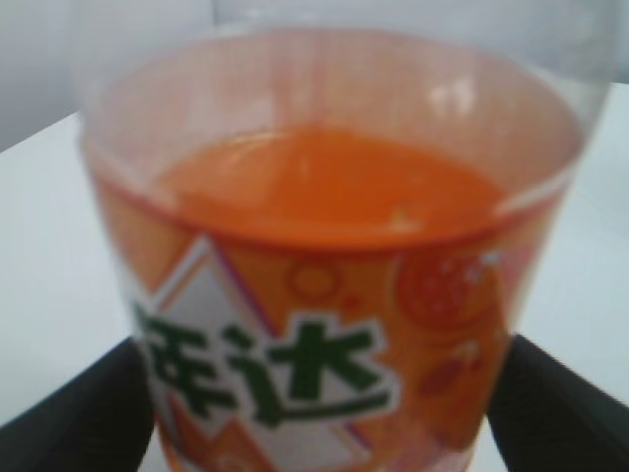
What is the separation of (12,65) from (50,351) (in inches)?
12.69

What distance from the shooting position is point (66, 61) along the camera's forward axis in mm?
468

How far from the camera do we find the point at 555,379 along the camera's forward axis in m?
0.094

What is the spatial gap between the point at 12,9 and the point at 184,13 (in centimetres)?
14.5

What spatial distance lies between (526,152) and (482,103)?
0.230ft

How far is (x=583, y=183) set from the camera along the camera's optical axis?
32.2 cm

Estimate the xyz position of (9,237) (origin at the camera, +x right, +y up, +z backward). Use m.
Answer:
(-0.161, 0.000, -0.269)

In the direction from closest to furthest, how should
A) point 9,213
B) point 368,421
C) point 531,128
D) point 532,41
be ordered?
point 368,421 < point 9,213 < point 531,128 < point 532,41

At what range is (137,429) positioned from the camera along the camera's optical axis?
10.7 cm

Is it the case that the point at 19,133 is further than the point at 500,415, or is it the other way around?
the point at 19,133

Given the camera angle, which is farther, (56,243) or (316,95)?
(316,95)

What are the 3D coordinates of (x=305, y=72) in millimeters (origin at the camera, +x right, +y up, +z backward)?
(-7, 135, -415)

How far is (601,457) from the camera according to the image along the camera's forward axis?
0.077 m

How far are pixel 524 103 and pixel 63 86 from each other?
1.338ft

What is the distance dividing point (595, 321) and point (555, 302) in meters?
0.018

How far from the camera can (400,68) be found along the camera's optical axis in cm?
42.8

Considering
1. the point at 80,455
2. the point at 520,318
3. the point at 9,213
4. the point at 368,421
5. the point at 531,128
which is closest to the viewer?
the point at 368,421

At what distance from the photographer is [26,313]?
22.9 cm

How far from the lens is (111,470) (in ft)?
0.318

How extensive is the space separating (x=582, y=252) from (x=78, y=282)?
0.839 ft

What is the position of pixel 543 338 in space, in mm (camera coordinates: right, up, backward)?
(100, -45, -225)

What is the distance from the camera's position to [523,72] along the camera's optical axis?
1.460 ft
